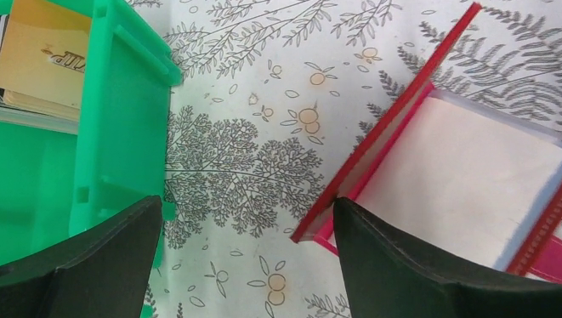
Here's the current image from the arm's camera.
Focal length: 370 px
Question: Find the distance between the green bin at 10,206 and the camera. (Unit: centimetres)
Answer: The camera is 22.3 centimetres from the green bin at 10,206.

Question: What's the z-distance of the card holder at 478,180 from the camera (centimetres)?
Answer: Somewhere near 17.2 centimetres.

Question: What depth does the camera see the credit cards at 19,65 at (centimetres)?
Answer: Looks like 17.6 centimetres.

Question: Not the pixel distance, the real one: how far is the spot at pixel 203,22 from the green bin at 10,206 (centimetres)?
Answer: The distance is about 17.8 centimetres.

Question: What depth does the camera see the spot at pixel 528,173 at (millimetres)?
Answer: It's 168 millimetres away.

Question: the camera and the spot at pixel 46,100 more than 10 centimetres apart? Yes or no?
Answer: Yes.

